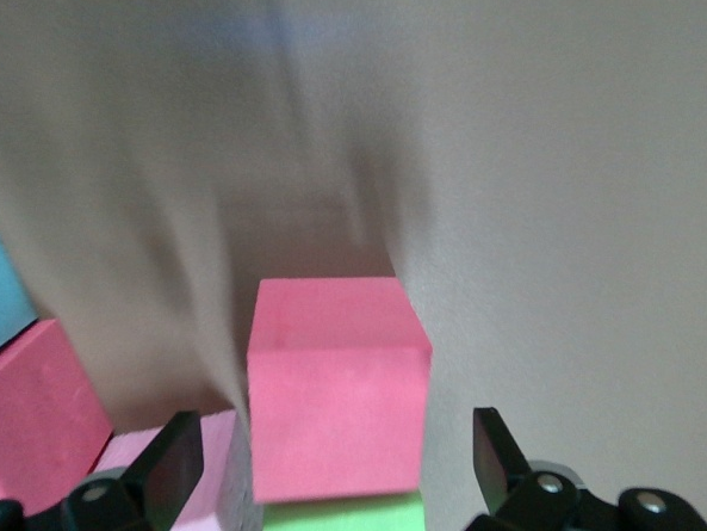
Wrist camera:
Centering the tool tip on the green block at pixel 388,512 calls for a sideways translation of 18 millimeters to the right.
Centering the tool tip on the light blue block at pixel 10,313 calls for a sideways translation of 129 millimeters to the left.
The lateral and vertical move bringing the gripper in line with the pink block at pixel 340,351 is 2 millimeters to the right and 28 millimeters up.
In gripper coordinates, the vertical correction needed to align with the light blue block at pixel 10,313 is 32 millimeters up.
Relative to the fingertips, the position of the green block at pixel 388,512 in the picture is lower.
